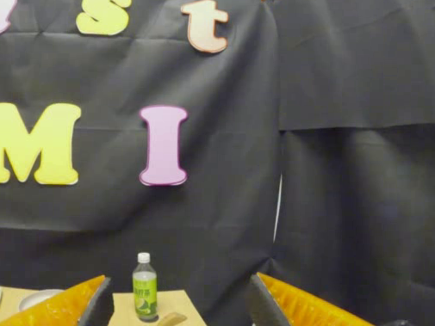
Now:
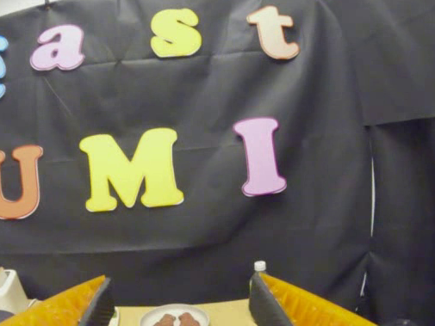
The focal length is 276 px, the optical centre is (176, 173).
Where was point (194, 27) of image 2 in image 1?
[124, 8]
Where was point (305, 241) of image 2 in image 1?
[200, 237]
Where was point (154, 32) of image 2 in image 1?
[83, 8]
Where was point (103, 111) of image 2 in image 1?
[13, 80]
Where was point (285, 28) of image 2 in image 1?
[218, 23]
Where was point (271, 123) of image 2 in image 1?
[180, 113]
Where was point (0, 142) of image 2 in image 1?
out of view
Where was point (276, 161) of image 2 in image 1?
[178, 152]
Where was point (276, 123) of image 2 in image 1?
[186, 114]
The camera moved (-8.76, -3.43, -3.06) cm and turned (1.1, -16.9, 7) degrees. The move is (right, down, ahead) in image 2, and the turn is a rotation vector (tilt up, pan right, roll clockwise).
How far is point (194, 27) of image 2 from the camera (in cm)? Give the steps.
Match in image 1: (124, 8)
Lens distortion: too large to triangulate
Depth by eye: about 99.9 cm
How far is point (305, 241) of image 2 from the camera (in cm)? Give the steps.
Match in image 1: (200, 237)
Lens distortion: too large to triangulate
Depth by eye: about 93.8 cm
